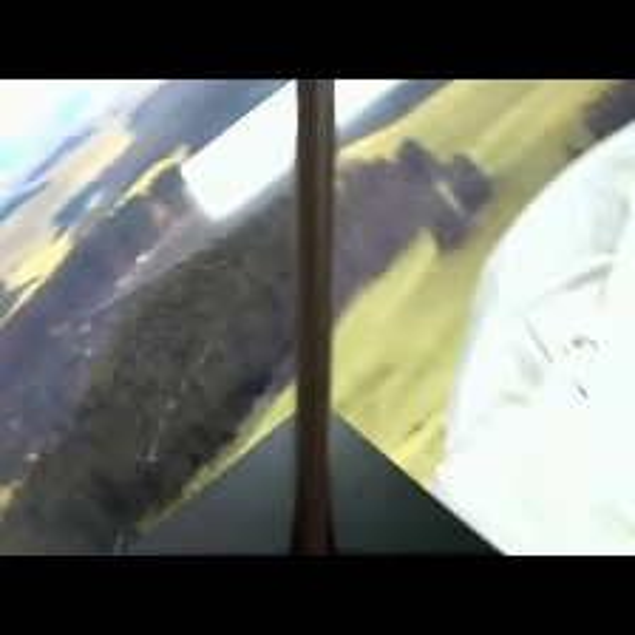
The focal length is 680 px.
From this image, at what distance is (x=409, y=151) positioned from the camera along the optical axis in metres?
0.542

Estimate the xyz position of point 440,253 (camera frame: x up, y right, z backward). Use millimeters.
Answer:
(59, 113, -533)

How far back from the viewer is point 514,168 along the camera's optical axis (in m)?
0.539

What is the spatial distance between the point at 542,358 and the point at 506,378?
0.030 metres

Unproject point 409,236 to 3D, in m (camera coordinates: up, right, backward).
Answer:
(0.073, 0.089, -0.537)

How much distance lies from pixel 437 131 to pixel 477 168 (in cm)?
4.3

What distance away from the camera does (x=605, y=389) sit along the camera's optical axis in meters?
0.478

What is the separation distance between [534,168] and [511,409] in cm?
19.5

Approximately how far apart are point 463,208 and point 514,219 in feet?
0.132

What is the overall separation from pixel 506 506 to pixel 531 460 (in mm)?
37

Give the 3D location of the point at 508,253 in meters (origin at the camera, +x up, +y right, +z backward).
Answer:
(0.056, 0.159, -0.508)

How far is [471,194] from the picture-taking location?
0.538 meters

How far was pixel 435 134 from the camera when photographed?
0.544 metres

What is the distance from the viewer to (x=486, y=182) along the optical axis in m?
0.538

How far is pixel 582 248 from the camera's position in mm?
505

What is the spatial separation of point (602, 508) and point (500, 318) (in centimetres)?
14.9

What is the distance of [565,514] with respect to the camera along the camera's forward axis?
475mm

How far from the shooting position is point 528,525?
48.0 centimetres
